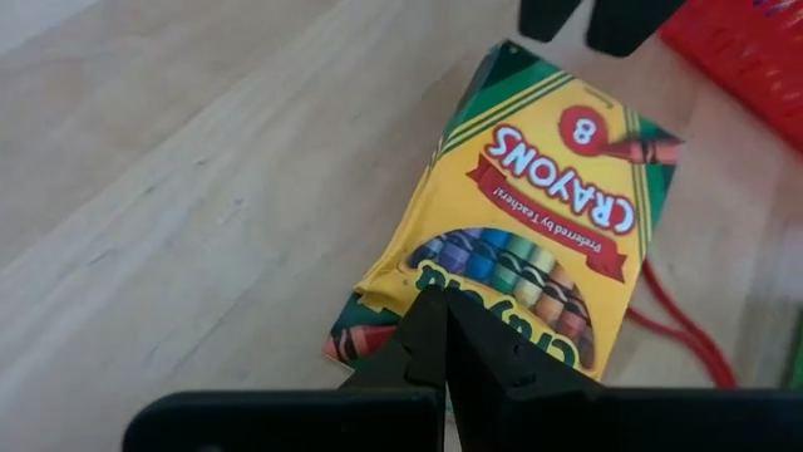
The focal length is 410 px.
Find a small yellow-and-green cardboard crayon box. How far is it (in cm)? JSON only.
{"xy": [533, 245], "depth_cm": 9.7}
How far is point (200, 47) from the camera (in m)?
0.105
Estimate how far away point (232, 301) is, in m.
0.092
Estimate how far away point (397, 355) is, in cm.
6.8
